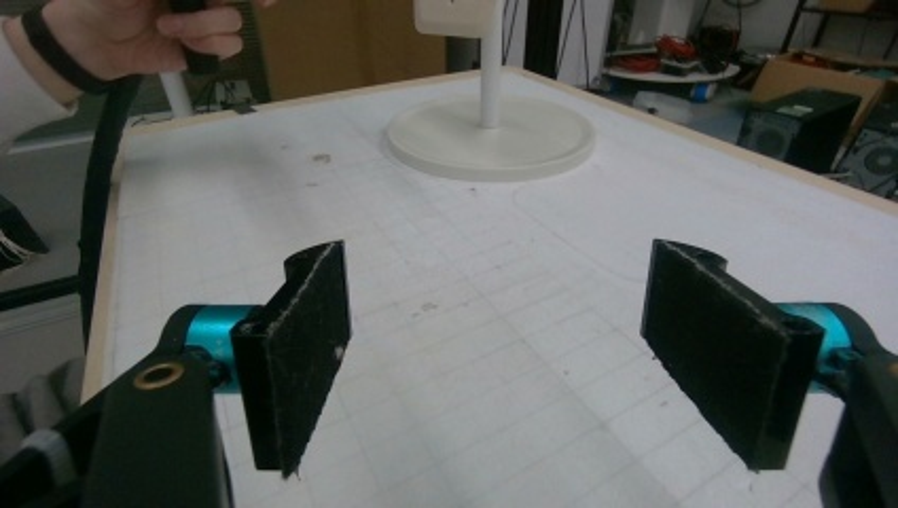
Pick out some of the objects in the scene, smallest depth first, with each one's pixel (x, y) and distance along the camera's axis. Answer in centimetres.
1. black wristband: [37, 30], 33.1 cm
2. white round-base stand: [490, 136], 44.7 cm
3. black speaker: [805, 130], 139.5 cm
4. cardboard box: [310, 47], 162.6 cm
5. cardboard box: [780, 77], 223.8 cm
6. clear plastic bin: [670, 109], 257.6 cm

